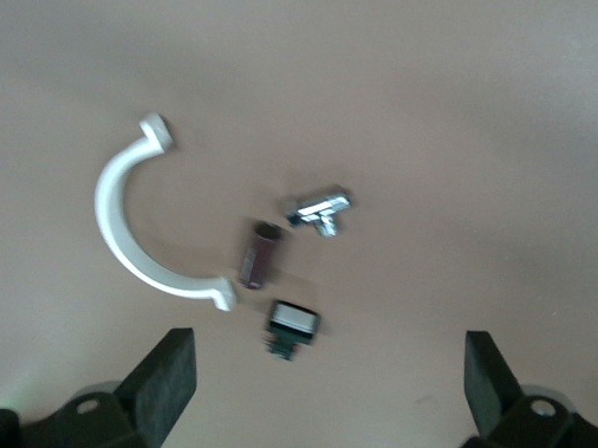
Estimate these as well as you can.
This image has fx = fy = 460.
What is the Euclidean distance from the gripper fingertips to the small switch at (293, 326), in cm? about 30.9cm
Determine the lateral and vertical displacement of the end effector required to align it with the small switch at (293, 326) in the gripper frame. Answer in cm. left: 5.5cm / down: 10.8cm
